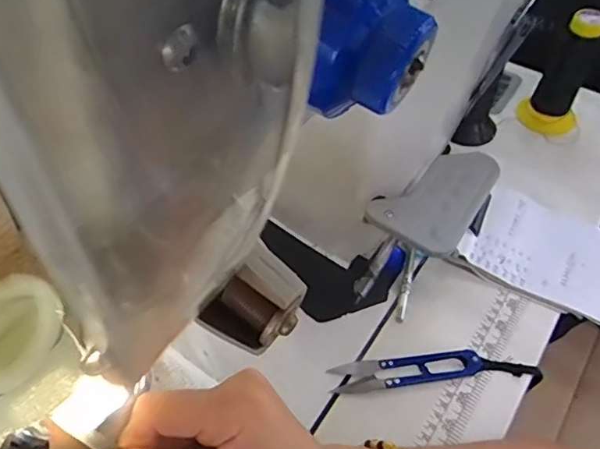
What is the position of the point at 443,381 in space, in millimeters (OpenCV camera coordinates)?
(114, 125, 436)

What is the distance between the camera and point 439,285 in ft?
1.626

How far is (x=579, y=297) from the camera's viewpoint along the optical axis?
493mm

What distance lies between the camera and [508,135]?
0.666 metres

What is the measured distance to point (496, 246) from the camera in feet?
1.696

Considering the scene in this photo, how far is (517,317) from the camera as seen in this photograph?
1.575ft

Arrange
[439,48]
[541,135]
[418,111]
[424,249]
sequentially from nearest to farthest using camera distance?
[424,249]
[439,48]
[418,111]
[541,135]

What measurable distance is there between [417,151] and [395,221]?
16.3 centimetres

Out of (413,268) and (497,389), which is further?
(413,268)

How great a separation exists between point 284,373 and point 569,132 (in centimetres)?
44.7

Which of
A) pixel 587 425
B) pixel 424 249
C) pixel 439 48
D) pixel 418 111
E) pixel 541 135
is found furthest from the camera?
pixel 587 425

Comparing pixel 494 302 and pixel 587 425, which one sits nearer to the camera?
pixel 494 302

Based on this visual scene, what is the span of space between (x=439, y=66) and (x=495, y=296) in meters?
0.206

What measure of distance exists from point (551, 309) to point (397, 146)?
0.208 m

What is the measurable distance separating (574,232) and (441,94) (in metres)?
0.189

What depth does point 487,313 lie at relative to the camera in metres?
0.483

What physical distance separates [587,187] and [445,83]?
26.9 centimetres

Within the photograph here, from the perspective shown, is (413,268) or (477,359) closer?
(477,359)

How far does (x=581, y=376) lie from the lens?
1.575m

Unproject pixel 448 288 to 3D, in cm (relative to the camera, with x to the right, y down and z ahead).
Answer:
(13.3, 5.7, 49.6)

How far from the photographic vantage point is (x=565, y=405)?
1553mm

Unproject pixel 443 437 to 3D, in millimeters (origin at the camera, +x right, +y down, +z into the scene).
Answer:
(107, 159, 409)

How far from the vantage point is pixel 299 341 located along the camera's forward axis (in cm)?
44.5
